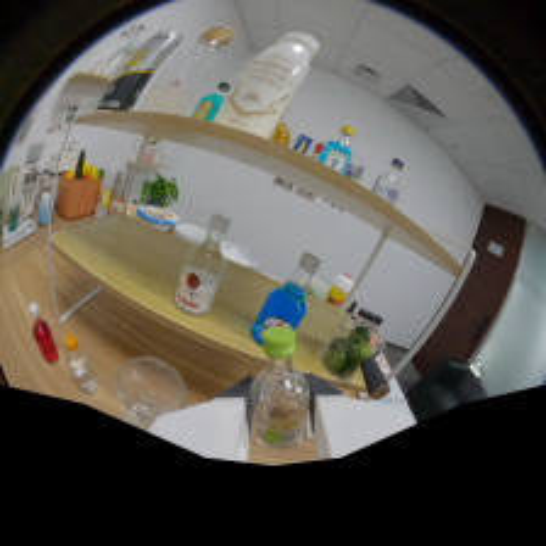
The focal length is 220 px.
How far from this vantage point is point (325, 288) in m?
0.659

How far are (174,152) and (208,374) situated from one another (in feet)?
6.141

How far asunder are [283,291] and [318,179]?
0.103 m

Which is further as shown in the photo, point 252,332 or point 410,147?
point 410,147

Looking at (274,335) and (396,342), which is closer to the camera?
(274,335)

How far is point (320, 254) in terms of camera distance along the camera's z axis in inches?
80.55

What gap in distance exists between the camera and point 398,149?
159.7 cm

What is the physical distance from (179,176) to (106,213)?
1471mm

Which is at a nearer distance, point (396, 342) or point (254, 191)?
point (254, 191)

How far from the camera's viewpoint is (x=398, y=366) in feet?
0.617

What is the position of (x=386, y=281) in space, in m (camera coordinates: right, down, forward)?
(1.255, 0.078, 2.130)

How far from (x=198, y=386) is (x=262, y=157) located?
0.320 m

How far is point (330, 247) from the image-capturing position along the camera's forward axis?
6.614 feet

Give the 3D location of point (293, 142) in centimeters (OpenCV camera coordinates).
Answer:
(18.7, -120.2, 166.6)

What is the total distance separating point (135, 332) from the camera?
309 mm

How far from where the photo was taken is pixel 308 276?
188mm

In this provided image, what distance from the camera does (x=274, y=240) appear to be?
6.587 ft

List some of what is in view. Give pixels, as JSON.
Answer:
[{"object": "bench", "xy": [91, 335]}, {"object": "small clear bottle", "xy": [281, 403]}]
